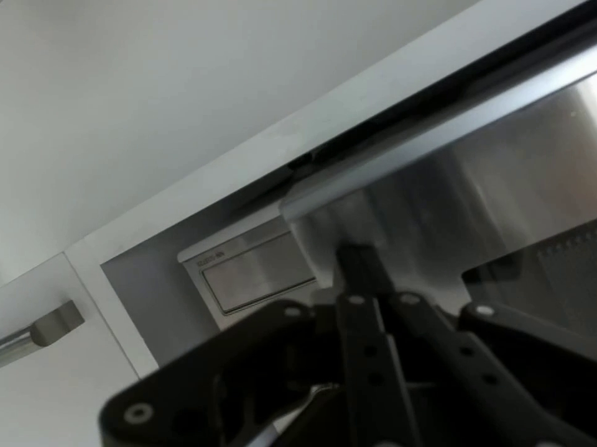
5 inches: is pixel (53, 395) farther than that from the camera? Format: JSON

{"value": true}

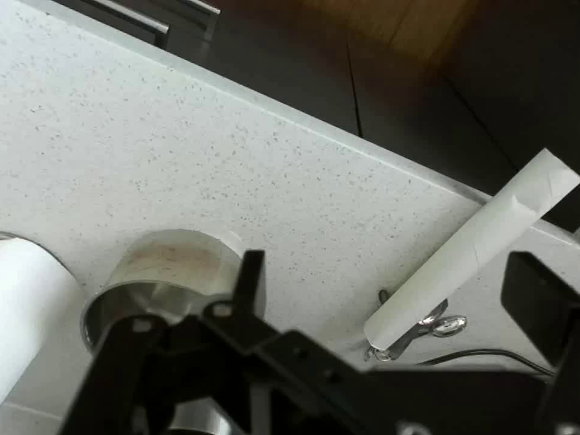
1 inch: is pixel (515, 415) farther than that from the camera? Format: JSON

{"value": true}

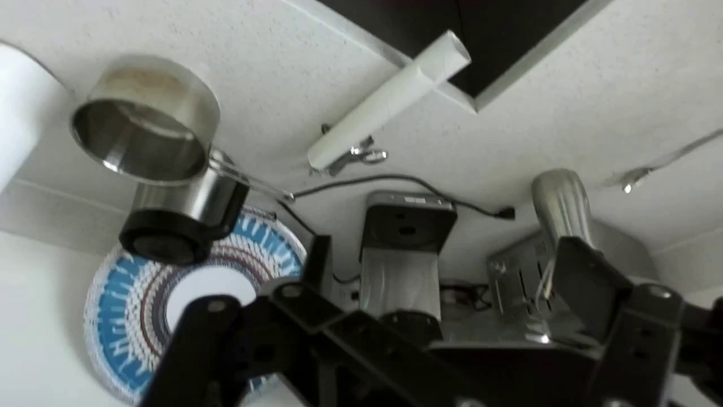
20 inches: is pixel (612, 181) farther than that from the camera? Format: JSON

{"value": true}

